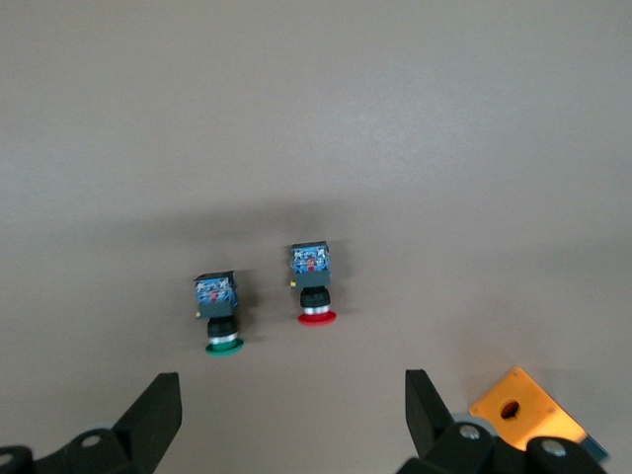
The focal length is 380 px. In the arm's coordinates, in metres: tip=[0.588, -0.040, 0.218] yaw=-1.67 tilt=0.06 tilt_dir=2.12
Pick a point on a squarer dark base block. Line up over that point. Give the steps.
Squarer dark base block: pixel (311, 261)
Where the gripper would land: (314, 269)
Error right in the picture ≈ -0.003 m
Error up in the picture ≈ 0.008 m
Picture right, in the arm's axes = (cos(yaw), sin(yaw)) = (cos(-1.67), sin(-1.67)) = (-0.099, -0.995)
Picture up, in the arm's axes = (-sin(yaw), cos(yaw)) = (0.995, -0.099)
Move = error right * picture right + error up * picture up = -0.003 * (-0.099, -0.995) + 0.008 * (0.995, -0.099) = (0.008, 0.002) m
Target = tip + move = (0.588, -0.040) + (0.008, 0.002) = (0.596, -0.038) m
Distance to move = sqrt(0.008^2 + 0.002^2) = 0.008 m
Lined up already (within 0.02 m)? 0.008 < 0.02, so yes
